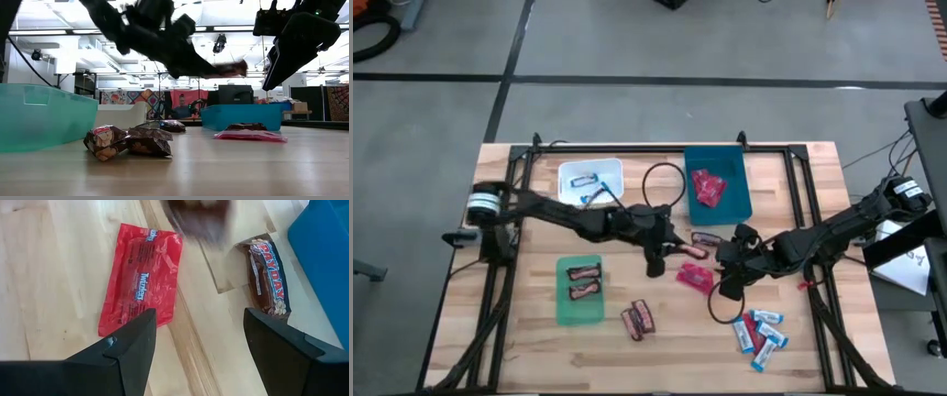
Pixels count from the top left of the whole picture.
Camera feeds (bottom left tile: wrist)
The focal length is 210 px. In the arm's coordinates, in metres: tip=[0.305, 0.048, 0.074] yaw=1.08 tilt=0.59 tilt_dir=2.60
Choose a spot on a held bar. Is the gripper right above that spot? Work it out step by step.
Held bar: at (197, 200)
Where the gripper would land: (195, 324)
Offset right in the picture ~ 0.002 m
Offset up in the picture ~ 0.132 m
Picture right, in the arm's axes = (cos(yaw), sin(yaw)) = (cos(1.08), sin(1.08)) = (0.471, 0.882)
Picture up, in the arm's axes = (-sin(yaw), cos(yaw)) = (-0.882, 0.471)
Move = offset right * picture right + offset up * picture up = 0.002 * (0.471, 0.882) + 0.132 * (-0.882, 0.471) = (-0.115, 0.064) m
New position = tip + move = (0.305, 0.048) + (-0.115, 0.064) = (0.190, 0.112) m
Distance to move = sqrt((-0.115)**2 + 0.064**2) = 0.132 m
Lined up (within 0.02 m)? 0.132 >= 0.02, so no
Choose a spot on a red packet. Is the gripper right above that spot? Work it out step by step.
Red packet: at (140, 280)
Where the gripper would land: (195, 324)
Offset right in the picture ~ -0.052 m
Offset up in the picture ~ 0.039 m
Picture right, in the arm's axes = (cos(yaw), sin(yaw)) = (cos(1.08), sin(1.08)) = (0.471, 0.882)
Picture up, in the arm's axes = (-sin(yaw), cos(yaw)) = (-0.882, 0.471)
Move = offset right * picture right + offset up * picture up = -0.052 * (0.471, 0.882) + 0.039 * (-0.882, 0.471) = (-0.059, -0.027) m
New position = tip + move = (0.305, 0.048) + (-0.059, -0.027) = (0.246, 0.021) m
Distance to move = sqrt((-0.059)**2 + (-0.027)**2) = 0.065 m
Lined up (within 0.02 m)? 0.065 >= 0.02, so no
